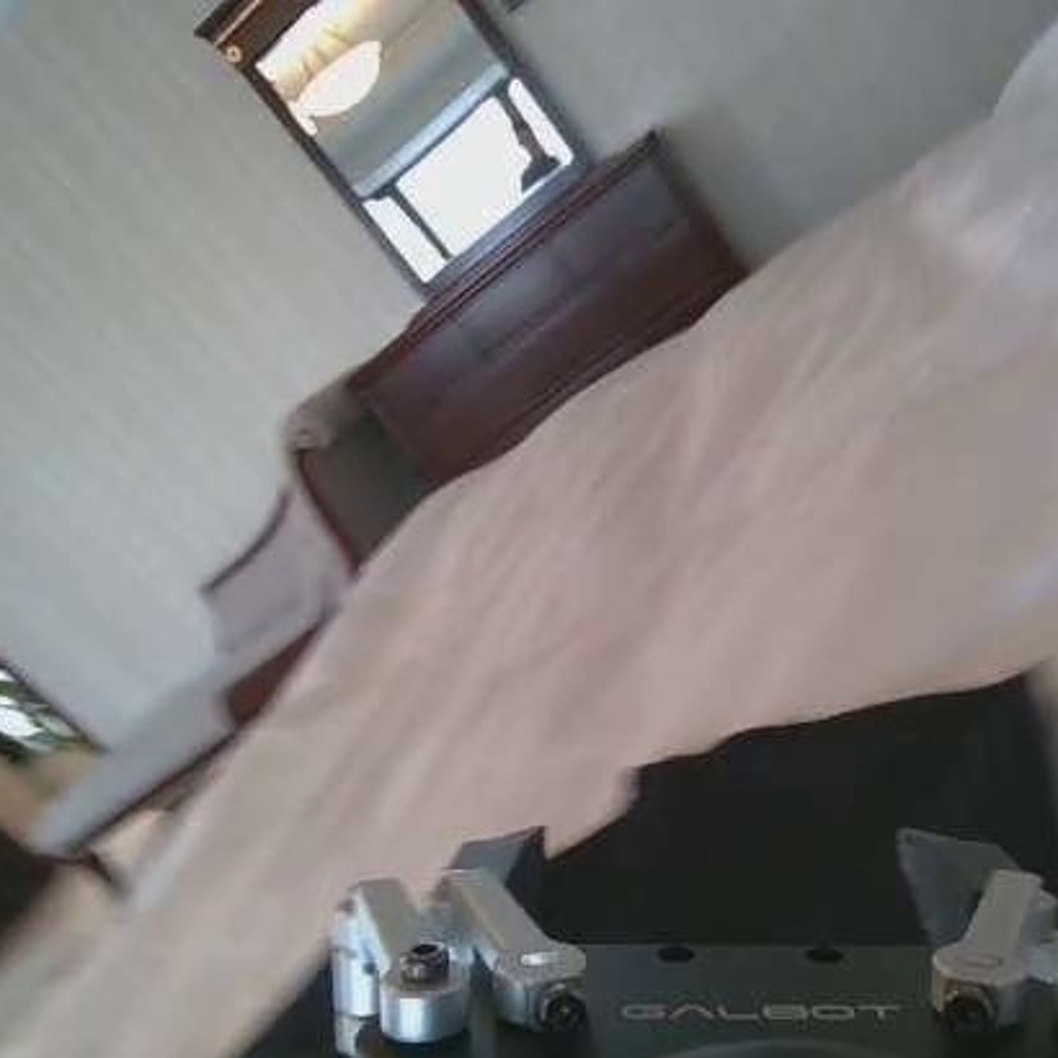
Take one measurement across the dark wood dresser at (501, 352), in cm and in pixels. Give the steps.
Actual span: about 113.9 cm
Opposite edges: (392, 437), (698, 203)
Apparent span = sqrt((698 - 392)^2 + (437 - 203)^2) = 385 px
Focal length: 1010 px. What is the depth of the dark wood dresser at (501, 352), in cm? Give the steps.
Distance = focal length * actual span / apparent span = 1010 * 113.9 / 385 = 298.8 cm
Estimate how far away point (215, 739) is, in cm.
317.0
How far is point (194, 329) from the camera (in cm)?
342.3
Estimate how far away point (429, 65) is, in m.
3.026
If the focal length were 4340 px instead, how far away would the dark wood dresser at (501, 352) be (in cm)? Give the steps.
Distance = focal length * actual span / apparent span = 4340 * 113.9 / 385 = 1284.0 cm
